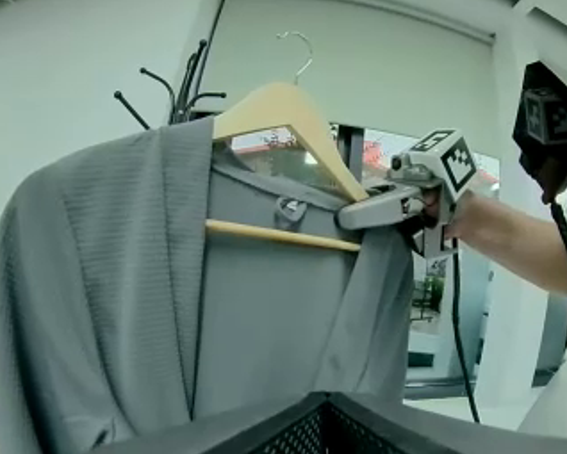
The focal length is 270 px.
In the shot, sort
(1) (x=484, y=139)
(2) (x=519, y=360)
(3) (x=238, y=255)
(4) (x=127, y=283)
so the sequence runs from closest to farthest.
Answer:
(4) (x=127, y=283)
(3) (x=238, y=255)
(2) (x=519, y=360)
(1) (x=484, y=139)

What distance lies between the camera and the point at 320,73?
1209 millimetres

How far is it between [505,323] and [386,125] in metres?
1.070

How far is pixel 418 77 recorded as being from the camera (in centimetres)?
118.3

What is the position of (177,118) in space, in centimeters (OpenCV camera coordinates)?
(-32.0, -32.8, 78.8)

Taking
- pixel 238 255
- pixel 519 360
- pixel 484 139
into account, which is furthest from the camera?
pixel 484 139

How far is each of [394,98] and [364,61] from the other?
0.803ft

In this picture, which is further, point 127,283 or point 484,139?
point 484,139

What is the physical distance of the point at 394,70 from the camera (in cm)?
119.2

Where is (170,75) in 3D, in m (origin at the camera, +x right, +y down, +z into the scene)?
(-0.476, -0.630, 1.048)

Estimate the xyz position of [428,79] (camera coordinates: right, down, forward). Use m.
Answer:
(0.702, -0.776, 1.180)

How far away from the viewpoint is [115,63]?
1.085 metres

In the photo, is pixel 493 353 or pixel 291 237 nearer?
pixel 291 237

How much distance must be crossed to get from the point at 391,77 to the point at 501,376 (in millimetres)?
1521

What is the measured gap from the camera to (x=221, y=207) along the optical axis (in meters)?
0.271

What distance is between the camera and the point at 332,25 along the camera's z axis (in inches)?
48.62

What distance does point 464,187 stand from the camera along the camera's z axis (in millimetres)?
286

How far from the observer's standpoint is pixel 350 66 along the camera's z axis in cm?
120.5

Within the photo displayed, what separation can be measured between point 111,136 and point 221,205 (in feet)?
3.557

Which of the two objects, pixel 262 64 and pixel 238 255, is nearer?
pixel 238 255

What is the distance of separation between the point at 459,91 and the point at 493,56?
0.424m

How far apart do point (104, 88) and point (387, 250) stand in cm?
136.7

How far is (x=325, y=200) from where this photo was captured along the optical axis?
0.303m
